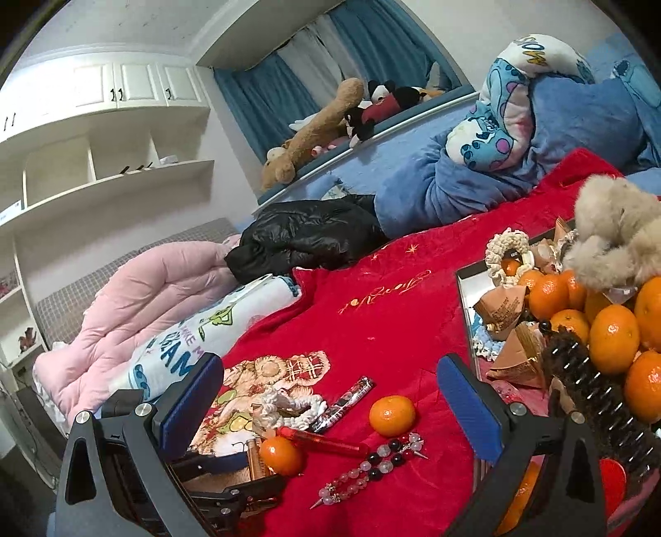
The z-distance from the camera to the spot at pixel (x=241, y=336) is 52.5 centimetres.
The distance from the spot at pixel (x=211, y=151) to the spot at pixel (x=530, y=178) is 193.7 centimetres.
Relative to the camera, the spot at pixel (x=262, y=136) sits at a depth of 175.3 centimetres.
